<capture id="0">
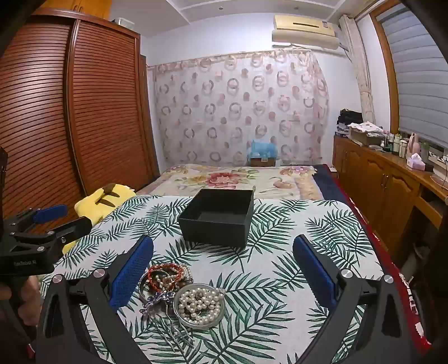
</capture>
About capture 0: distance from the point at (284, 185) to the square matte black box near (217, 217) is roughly 89.4 cm
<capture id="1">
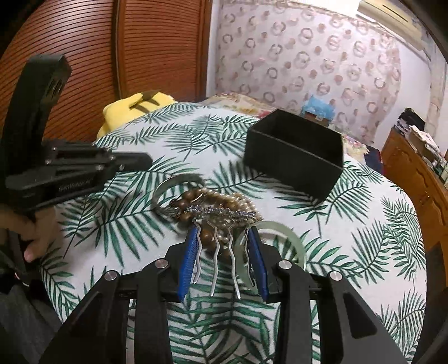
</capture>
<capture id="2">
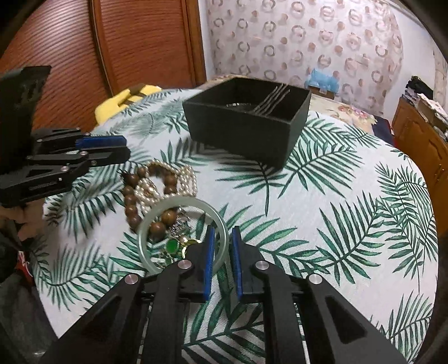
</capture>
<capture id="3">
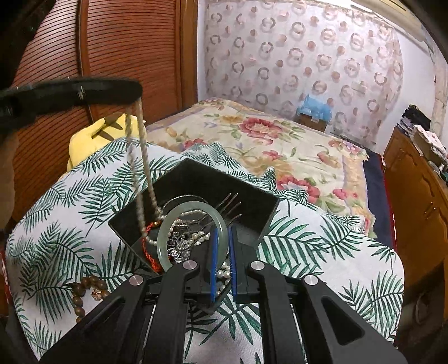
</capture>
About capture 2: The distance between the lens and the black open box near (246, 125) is 15.7 cm.
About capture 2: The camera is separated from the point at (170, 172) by 17.6 cm.
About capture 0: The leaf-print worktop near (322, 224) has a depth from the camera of 32.7 cm.
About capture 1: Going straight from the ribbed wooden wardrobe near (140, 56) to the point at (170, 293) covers 105.1 cm.
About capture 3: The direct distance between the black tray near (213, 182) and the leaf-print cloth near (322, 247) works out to 16.0 cm.
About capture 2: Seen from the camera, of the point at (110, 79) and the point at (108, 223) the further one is the point at (110, 79).
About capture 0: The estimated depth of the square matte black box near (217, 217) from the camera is 40.1 cm.
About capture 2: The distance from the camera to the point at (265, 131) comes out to 14.9 cm.
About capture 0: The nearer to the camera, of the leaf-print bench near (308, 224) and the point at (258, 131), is the leaf-print bench near (308, 224).
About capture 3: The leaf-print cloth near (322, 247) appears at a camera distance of 18.3 cm.
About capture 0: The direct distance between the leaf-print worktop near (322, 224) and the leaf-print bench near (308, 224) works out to 3.4 cm.
